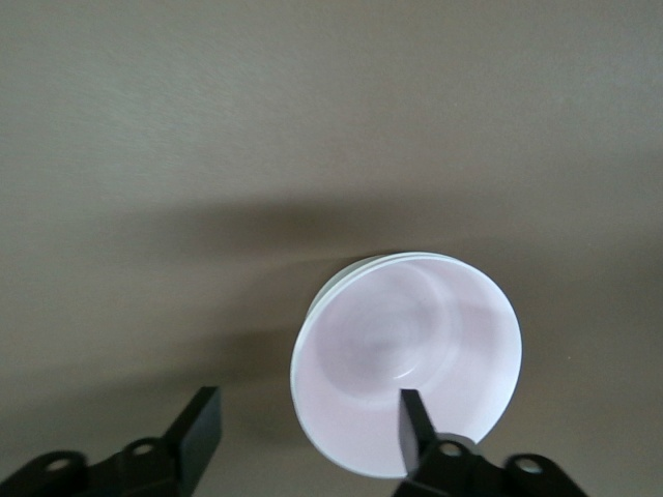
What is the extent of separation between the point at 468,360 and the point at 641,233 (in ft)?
0.510

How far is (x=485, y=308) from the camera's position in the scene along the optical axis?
0.746 feet

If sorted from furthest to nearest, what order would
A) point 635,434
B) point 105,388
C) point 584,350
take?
1. point 635,434
2. point 584,350
3. point 105,388

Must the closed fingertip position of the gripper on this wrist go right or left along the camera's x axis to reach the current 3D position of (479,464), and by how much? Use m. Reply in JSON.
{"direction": "right", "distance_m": 0.050}

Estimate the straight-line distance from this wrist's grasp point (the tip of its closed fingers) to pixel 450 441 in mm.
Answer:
68

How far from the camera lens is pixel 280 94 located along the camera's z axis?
0.206 m

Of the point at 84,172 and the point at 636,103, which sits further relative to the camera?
the point at 636,103

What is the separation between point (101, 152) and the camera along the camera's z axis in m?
0.195

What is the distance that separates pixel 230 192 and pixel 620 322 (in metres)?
0.284

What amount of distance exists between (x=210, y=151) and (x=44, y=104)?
0.253 ft

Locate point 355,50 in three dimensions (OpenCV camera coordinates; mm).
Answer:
(11, -106, 209)

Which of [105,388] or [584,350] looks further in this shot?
[584,350]

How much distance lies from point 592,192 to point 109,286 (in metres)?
0.294

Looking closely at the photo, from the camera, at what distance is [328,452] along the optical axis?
208 millimetres

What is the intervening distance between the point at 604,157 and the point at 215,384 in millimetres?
279

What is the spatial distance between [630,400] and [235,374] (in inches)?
11.74

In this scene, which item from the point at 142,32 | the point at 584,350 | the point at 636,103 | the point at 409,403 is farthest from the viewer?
the point at 584,350

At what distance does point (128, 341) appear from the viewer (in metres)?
0.217

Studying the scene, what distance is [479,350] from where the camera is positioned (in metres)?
0.236

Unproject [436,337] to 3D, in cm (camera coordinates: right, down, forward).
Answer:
(6.3, 5.2, 24.7)

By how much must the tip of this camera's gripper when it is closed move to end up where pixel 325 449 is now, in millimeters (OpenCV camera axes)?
(6, 40, 43)

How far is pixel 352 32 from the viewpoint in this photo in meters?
0.207

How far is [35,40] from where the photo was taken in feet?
0.591

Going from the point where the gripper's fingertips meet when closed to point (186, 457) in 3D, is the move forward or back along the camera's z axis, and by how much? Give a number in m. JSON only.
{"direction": "back", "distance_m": 0.043}

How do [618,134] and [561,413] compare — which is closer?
[618,134]

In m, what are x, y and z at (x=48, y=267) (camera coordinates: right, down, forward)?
(-0.145, 0.007, 0.201)

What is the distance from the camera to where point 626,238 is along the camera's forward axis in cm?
27.1
